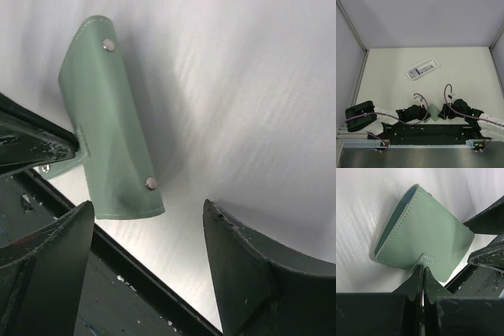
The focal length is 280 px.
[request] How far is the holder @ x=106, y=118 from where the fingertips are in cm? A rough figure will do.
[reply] 5cm
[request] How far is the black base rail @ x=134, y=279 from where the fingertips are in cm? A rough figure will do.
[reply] 7cm
